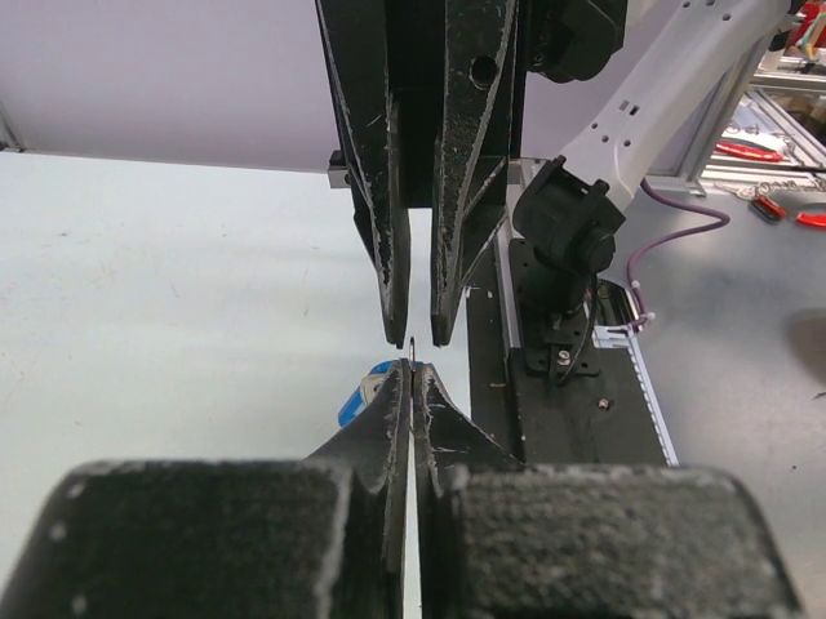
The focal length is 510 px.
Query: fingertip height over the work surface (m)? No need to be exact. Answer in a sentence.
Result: To bring its tips level with the work surface, the hand must descend 0.25 m.
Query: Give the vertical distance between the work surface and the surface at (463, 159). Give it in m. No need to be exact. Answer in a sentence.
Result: The surface at (463, 159) is 0.30 m above the work surface.
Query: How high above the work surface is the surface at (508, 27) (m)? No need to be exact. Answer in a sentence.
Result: The surface at (508, 27) is 0.33 m above the work surface.
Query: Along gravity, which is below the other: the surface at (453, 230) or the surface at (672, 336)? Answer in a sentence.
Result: The one that's lower is the surface at (672, 336).
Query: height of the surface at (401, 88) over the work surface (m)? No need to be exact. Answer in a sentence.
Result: The surface at (401, 88) is 0.30 m above the work surface.
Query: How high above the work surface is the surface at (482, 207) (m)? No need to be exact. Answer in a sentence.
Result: Measured up from the work surface, the surface at (482, 207) is at 0.28 m.
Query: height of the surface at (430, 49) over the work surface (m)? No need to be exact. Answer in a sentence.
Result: Relative to the work surface, the height of the surface at (430, 49) is 0.32 m.
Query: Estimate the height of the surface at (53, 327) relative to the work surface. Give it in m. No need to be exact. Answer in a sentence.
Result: Relative to the work surface, the height of the surface at (53, 327) is 0.00 m.
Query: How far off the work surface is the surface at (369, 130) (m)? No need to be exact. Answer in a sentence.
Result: Measured up from the work surface, the surface at (369, 130) is at 0.30 m.
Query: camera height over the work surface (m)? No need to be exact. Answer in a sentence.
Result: The lens's height over the work surface is 0.37 m.
